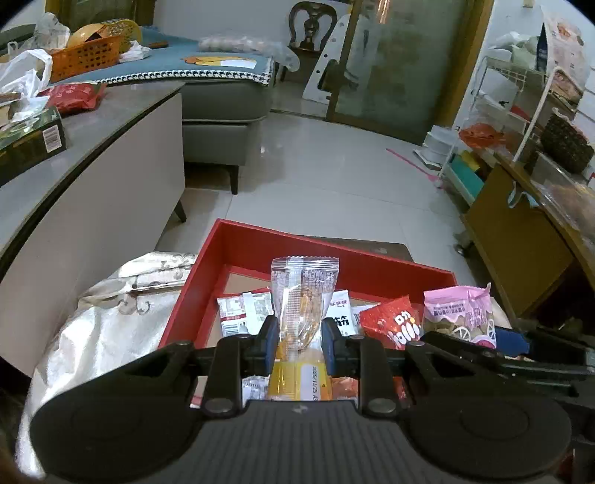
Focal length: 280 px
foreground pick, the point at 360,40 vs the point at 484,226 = point at 484,226
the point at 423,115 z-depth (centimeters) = 155.3
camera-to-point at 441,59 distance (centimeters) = 125.3
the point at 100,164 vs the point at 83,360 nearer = point at 83,360
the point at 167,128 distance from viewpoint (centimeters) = 47.8
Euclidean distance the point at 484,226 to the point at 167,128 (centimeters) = 91.5
